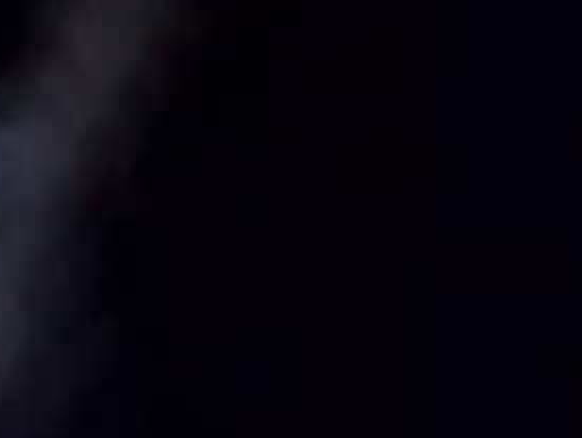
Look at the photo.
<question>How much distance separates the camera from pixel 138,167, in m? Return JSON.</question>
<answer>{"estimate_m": 0.082}</answer>
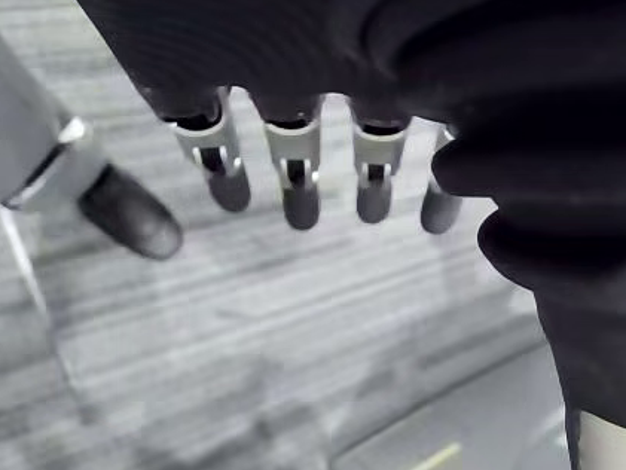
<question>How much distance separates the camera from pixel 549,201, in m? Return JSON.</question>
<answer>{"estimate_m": 0.059}</answer>
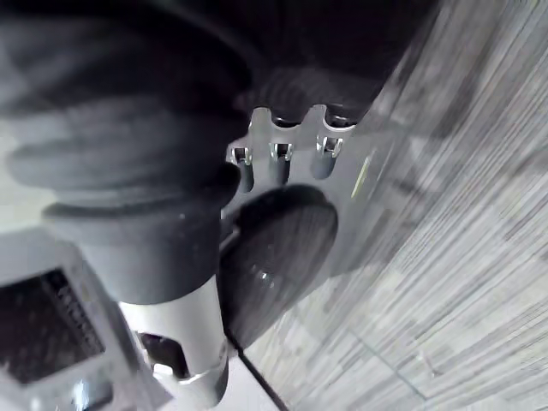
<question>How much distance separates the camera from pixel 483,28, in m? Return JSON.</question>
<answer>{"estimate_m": 0.448}</answer>
